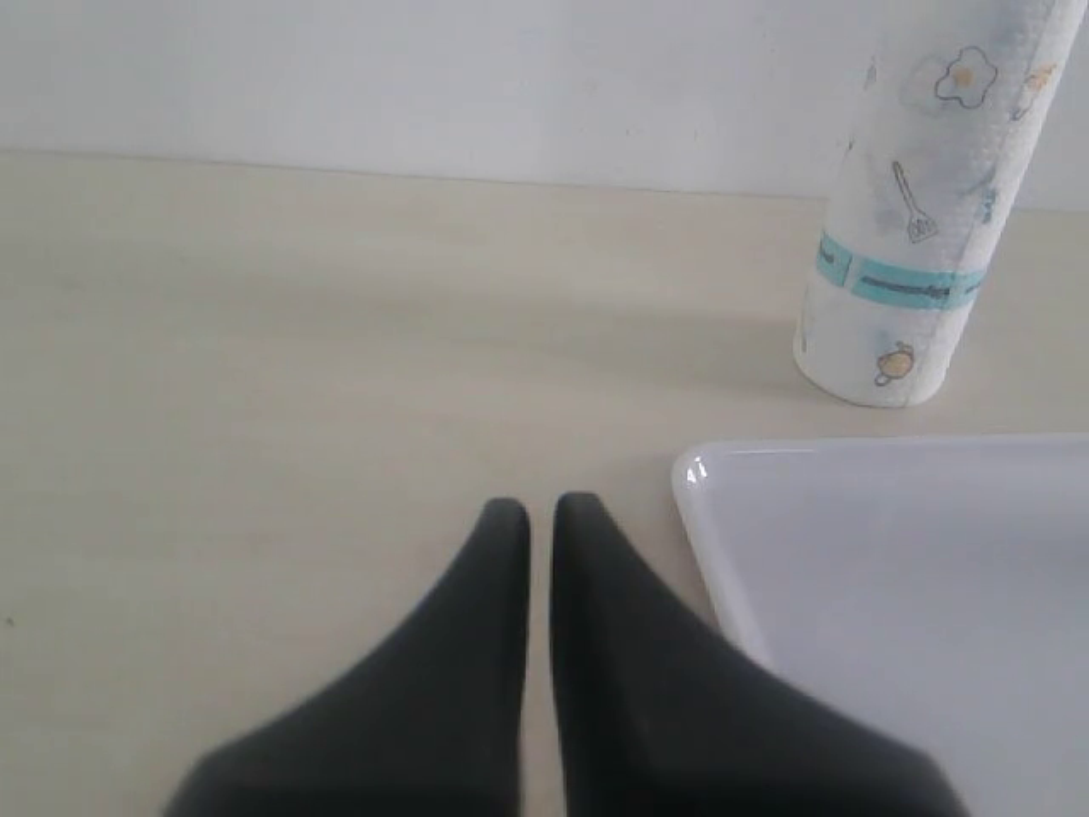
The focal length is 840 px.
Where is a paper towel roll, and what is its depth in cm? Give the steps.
Location: (919, 205)
Edge pixels: (841, 157), (1008, 215)
Size in pixels = √((1008 - 841)² + (215 - 157)²) = 177 px
Real size ≈ 8.1 cm
Depth = focal length · real size / size in pixels = 840 · 8.1 / 177 = 38.4 cm
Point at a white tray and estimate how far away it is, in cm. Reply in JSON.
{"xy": [919, 581], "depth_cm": 33.3}
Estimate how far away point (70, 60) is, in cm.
61.0
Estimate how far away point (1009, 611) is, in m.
0.32
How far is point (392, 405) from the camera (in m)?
0.41
